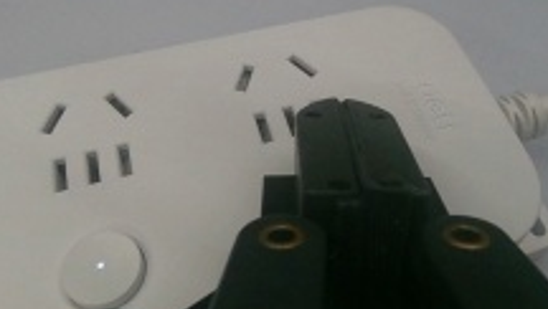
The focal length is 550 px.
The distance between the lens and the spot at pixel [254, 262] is 7 cm.
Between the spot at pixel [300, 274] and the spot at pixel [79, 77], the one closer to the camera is the spot at pixel [300, 274].
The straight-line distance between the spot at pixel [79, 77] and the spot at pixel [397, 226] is 9 cm.
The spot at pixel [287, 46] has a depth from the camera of 13 cm.
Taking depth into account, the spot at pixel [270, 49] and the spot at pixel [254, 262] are 8 cm apart.
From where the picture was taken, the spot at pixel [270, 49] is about 13 cm away.
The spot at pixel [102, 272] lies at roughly 10 cm from the camera.
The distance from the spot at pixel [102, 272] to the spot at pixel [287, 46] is 7 cm.
